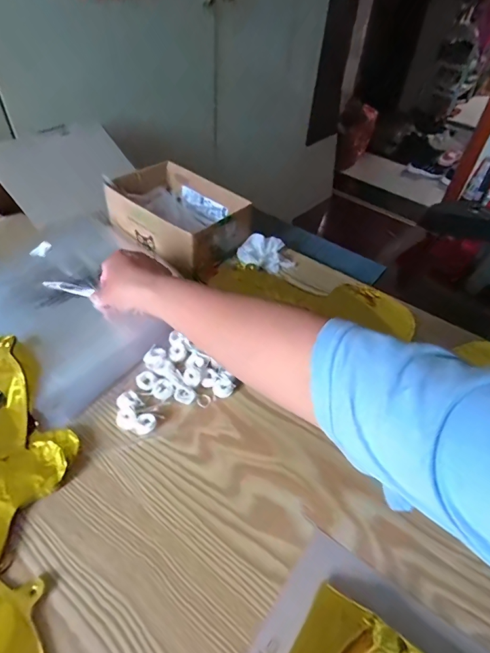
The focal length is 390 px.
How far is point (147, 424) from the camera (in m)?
0.370
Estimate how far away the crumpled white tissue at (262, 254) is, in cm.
55.6
